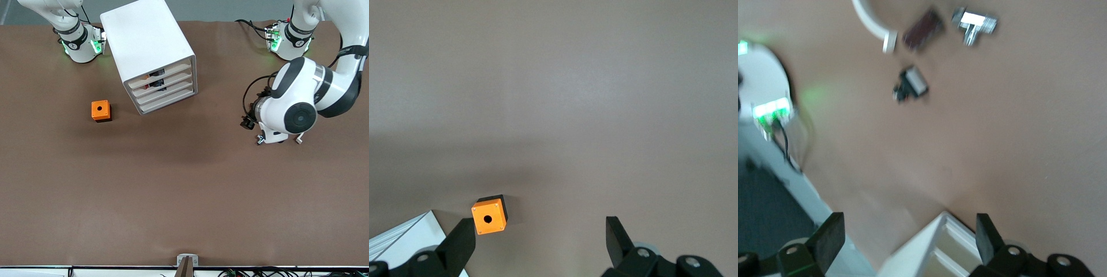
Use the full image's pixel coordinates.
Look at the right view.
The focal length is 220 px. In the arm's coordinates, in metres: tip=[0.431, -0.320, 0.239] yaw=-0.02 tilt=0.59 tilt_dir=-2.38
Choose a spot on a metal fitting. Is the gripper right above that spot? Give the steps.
Metal fitting: pixel (974, 23)
Spot straight below the gripper: (983, 113)
Error right in the image: about -0.021 m
Error up in the image: about 0.129 m
Image right, in the arm's axes = (cos(yaw), sin(yaw)) = (cos(-0.02), sin(-0.02)) = (1.000, -0.020)
Image up, in the arm's axes = (-sin(yaw), cos(yaw)) = (0.020, 1.000)
Move = error right * image right + error up * image up = -0.021 * (1.000, -0.020) + 0.129 * (0.020, 1.000) = (-0.018, 0.129) m
New position = tip + move = (0.431, -0.320) + (-0.018, 0.129) = (0.413, -0.191) m
Distance to move = sqrt((-0.018)^2 + 0.129^2) = 0.130 m
Lined up (within 0.02 m)? 0.130 >= 0.02, so no
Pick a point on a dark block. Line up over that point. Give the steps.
Dark block: pixel (923, 30)
Spot straight below the gripper: (983, 113)
Error right in the image: about -0.093 m
Error up in the image: about 0.120 m
Image right, in the arm's axes = (cos(yaw), sin(yaw)) = (cos(-0.02), sin(-0.02)) = (1.000, -0.020)
Image up, in the arm's axes = (-sin(yaw), cos(yaw)) = (0.020, 1.000)
Move = error right * image right + error up * image up = -0.093 * (1.000, -0.020) + 0.120 * (0.020, 1.000) = (-0.091, 0.122) m
New position = tip + move = (0.431, -0.320) + (-0.091, 0.122) = (0.340, -0.198) m
Distance to move = sqrt((-0.091)^2 + 0.122^2) = 0.152 m
Lined up already (within 0.02 m)? 0.152 >= 0.02, so no
